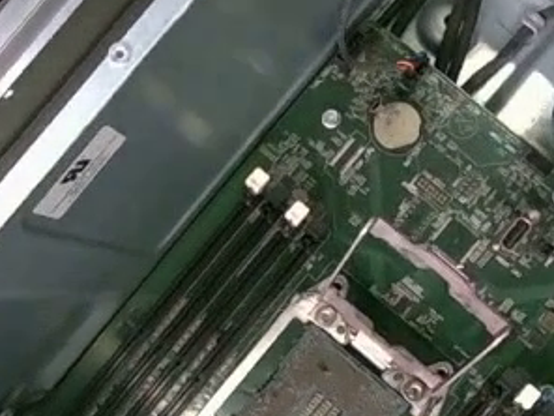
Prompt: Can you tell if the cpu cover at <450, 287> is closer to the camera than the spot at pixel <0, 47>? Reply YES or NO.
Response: YES

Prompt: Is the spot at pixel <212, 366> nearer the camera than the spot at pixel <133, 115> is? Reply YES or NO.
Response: NO

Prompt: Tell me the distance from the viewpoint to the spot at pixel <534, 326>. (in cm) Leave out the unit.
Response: 29.1

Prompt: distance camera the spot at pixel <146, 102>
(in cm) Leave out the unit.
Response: 21.0

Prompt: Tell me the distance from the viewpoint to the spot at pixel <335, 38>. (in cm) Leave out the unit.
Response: 30.9

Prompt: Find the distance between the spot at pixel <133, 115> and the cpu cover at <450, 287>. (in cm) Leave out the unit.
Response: 15.1

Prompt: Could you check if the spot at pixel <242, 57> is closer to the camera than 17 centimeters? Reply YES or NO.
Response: NO

